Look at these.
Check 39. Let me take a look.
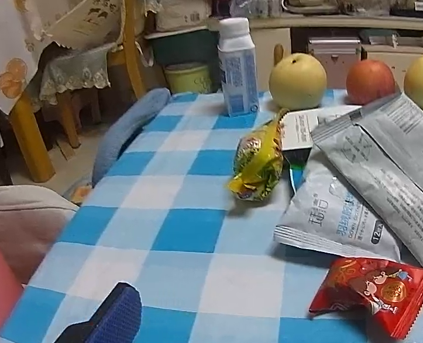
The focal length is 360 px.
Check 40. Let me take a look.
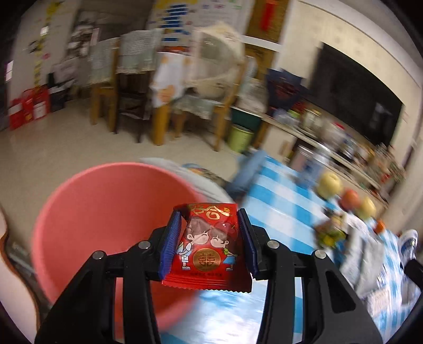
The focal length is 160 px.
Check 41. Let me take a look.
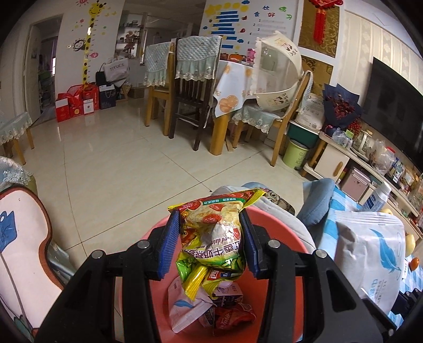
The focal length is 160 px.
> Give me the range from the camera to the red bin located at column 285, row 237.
190 mm from the camera.
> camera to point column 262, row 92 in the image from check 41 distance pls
That's 1078 mm.
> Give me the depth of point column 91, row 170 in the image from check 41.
That's 946 mm.
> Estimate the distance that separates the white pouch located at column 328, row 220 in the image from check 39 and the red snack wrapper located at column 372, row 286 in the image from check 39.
Roughly 66 mm.
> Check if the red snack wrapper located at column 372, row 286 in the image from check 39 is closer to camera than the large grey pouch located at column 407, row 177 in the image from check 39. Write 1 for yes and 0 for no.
1
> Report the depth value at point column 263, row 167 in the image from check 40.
Point column 263, row 167 in the image from check 40 sits about 454 mm away.
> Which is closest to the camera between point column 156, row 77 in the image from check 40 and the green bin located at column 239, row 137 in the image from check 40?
Point column 156, row 77 in the image from check 40 is the nearer one.
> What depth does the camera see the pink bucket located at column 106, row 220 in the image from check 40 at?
Looks like 223 mm.
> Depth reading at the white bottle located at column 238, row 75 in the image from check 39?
Approximately 478 mm.
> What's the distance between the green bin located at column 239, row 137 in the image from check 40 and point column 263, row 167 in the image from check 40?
Just about 1138 mm.
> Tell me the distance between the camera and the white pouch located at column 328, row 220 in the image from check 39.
It's roughly 249 mm from the lens.
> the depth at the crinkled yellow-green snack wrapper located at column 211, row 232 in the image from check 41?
That's 92 mm.
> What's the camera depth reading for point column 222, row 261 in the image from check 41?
It's 82 mm away.
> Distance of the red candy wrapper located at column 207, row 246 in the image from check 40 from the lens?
Maybe 93 mm.
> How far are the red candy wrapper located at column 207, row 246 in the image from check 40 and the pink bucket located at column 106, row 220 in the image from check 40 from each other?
217 mm or so.
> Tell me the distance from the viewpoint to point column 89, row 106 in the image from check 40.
It's 1867 mm away.
